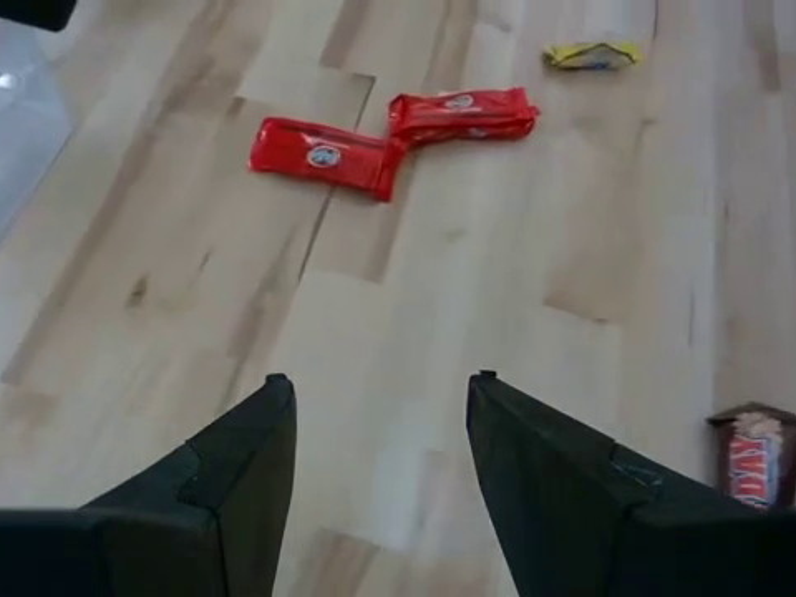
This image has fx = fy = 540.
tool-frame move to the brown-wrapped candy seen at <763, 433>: Right 17.8 cm, then down 7.8 cm, then forward 10.4 cm.
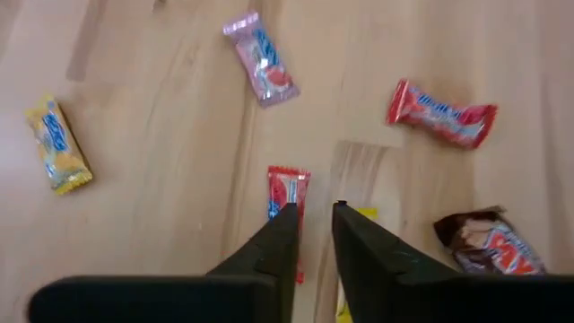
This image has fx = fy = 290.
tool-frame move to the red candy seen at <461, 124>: Right 9.0 cm, then up 2.0 cm, then forward 7.0 cm.
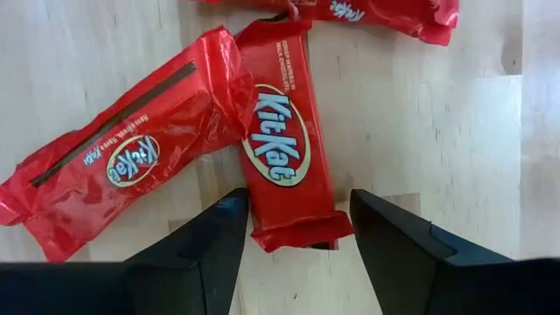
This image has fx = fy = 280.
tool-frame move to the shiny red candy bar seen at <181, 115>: Left 3.7 cm, then up 4.0 cm, then back 2.0 cm.
